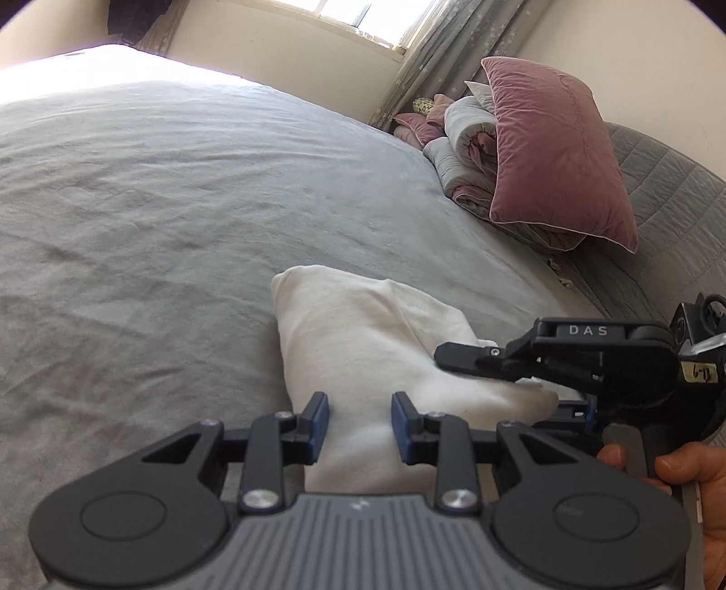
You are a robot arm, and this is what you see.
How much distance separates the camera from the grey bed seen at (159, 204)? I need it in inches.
Estimated at 10.6 inches.
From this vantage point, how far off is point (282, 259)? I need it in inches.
Around 11.7 inches.
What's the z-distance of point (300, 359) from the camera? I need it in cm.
The camera is 17.5 centimeters from point (300, 359).
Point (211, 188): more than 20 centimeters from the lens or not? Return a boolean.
True
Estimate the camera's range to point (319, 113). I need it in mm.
Estimated at 989 millimeters.
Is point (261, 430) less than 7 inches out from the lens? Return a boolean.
True
